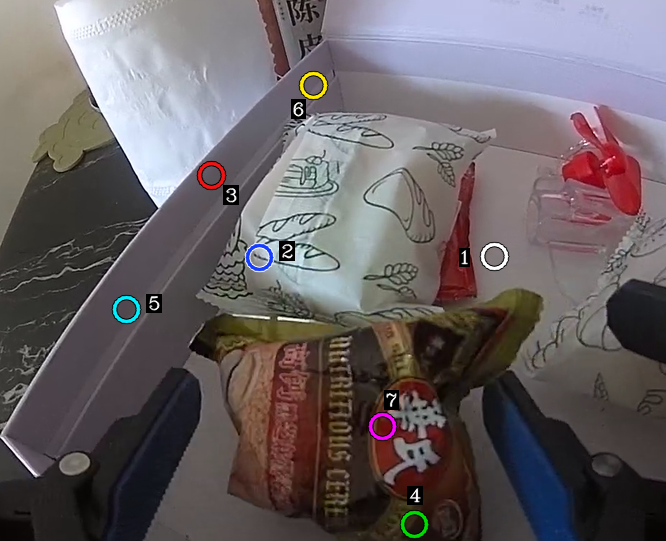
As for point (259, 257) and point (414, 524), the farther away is point (259, 257).
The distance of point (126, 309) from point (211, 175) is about 2 inches.
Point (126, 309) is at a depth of 5 inches.
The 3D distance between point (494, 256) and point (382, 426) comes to 4 inches.
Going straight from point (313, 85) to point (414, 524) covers 7 inches.
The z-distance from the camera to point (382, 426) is 4 inches.
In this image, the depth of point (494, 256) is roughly 7 inches.
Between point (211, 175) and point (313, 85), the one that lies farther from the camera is point (313, 85).
